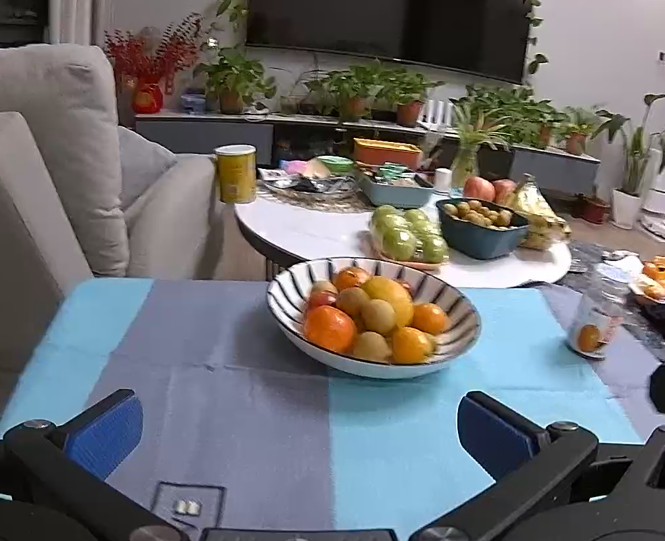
what is distance of the point at (360, 469) to the camera
I need it in m.

0.290 metres

Which sits further from the lens, the point at (550, 382) or the point at (361, 490)?

The point at (550, 382)

What depth does the camera see the point at (485, 270) at (m)?

0.896 metres

Which has the larger depth value, the point at (472, 97) or the point at (431, 332)?

The point at (472, 97)

Please report the distance between the lens and the point at (383, 470). I need it in m.

0.290 metres

Straight-line distance, the point at (360, 469) to the point at (361, 490) (m)?

0.017 metres

